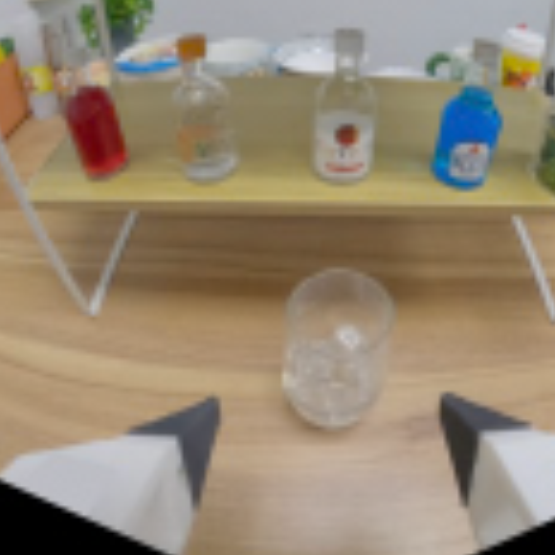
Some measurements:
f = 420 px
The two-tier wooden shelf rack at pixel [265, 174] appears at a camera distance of 28 cm.
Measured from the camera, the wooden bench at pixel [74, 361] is 37 cm away.
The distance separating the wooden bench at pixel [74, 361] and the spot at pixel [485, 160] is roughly 39 cm.
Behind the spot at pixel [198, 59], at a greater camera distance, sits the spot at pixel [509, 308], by 16 cm.
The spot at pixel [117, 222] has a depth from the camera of 49 cm.
